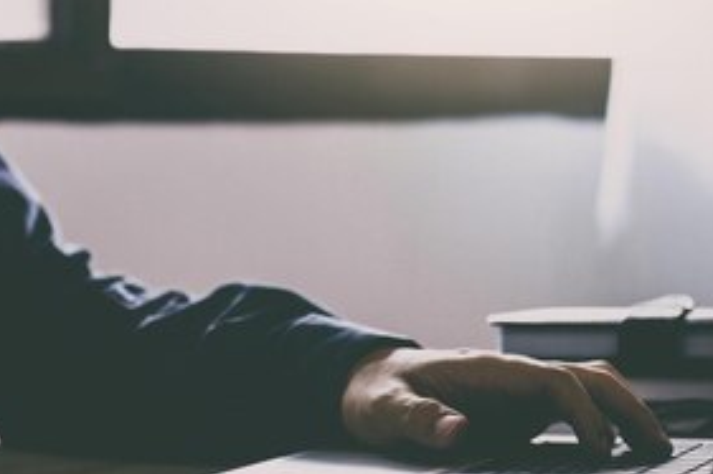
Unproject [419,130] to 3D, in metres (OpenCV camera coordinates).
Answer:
(0.08, -0.14, 2.30)

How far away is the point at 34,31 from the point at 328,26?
14.6 inches

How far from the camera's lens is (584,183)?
91.8 inches

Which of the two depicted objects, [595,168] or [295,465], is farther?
[595,168]

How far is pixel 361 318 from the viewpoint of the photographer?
7.48 ft

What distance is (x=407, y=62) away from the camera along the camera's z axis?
2.28 metres

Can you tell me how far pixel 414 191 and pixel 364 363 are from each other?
1.15m

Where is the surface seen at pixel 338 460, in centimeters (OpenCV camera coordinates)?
(-1, 13, 103)

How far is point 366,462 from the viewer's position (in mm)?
1009

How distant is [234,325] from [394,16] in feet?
3.47

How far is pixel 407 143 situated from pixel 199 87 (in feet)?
0.92

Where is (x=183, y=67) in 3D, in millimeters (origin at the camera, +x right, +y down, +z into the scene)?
(-217, -213, 2213)

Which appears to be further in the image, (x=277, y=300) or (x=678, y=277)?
(x=678, y=277)

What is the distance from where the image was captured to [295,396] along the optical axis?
1.16 metres

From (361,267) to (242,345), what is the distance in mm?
1047

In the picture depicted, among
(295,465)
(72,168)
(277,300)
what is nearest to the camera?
(295,465)

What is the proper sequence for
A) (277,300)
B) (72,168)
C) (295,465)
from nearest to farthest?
1. (295,465)
2. (277,300)
3. (72,168)

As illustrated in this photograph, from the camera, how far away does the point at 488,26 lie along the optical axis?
229 centimetres

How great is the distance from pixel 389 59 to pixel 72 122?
419mm

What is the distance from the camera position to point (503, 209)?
2.32 m

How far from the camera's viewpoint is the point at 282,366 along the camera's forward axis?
1.19 meters

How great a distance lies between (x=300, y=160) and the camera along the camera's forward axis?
226cm
